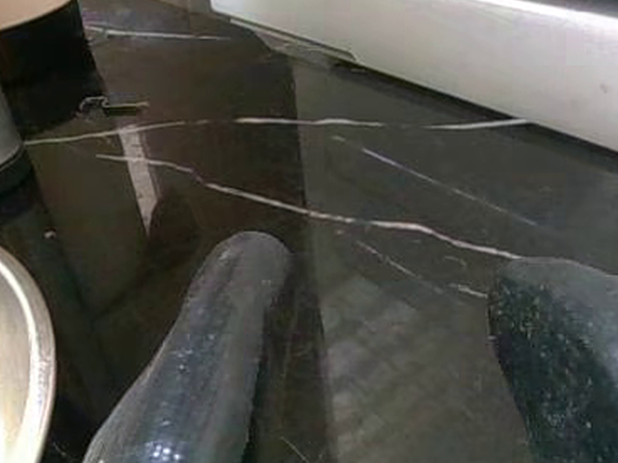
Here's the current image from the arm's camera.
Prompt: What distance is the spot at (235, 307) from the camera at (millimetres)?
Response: around 74 millimetres

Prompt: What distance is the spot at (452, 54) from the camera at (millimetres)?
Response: around 326 millimetres

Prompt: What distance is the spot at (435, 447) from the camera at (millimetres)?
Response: around 155 millimetres

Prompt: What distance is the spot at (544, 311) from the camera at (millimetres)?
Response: around 80 millimetres

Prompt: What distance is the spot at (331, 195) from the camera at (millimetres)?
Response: around 253 millimetres

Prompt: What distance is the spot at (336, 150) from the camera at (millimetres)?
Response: around 282 millimetres

